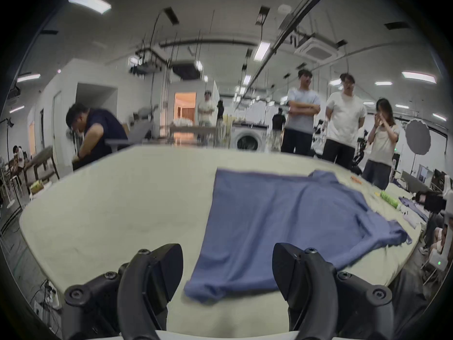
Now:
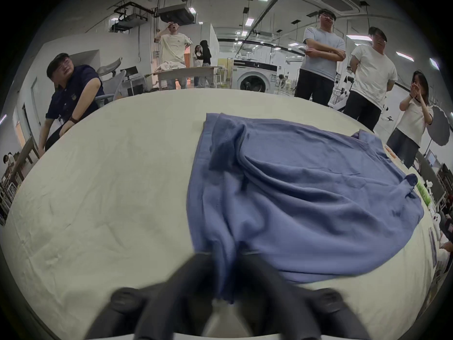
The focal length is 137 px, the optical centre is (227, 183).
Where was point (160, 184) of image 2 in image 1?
[200, 193]
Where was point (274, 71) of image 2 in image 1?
[265, 130]
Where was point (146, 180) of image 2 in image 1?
[193, 192]
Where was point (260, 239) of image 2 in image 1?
[237, 206]
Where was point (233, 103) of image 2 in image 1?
[230, 162]
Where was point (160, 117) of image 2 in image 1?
[189, 167]
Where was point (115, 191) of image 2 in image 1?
[179, 194]
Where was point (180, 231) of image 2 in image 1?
[210, 205]
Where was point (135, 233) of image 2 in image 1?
[193, 205]
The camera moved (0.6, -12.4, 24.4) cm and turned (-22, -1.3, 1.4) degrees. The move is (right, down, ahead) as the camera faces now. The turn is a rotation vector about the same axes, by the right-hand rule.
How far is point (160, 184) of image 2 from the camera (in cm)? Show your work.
Same point in image 1: (200, 193)
Lens distortion: too large to triangulate
Estimated depth ≈ 14.9 cm
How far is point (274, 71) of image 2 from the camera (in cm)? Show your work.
Same point in image 1: (265, 130)
Lens distortion: too large to triangulate
Estimated depth ≈ 134.8 cm
